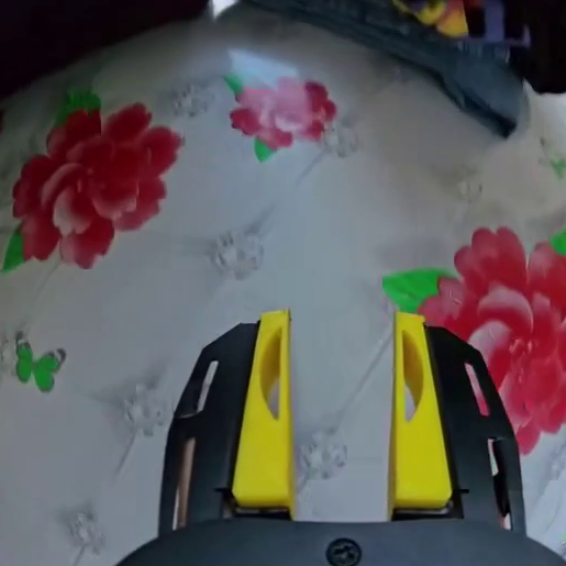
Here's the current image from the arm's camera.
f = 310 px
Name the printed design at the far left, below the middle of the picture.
A green butterfly
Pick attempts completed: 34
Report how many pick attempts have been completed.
34 pick attempts
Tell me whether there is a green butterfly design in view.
Yes, there is.
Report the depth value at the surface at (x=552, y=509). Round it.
Approximately 0.16 m.
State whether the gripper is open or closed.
The gripper is open.
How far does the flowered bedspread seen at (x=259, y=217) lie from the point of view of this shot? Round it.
Approximately 0.20 m.
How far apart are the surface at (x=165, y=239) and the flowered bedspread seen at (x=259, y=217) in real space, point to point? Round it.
Approximately 0.06 m.
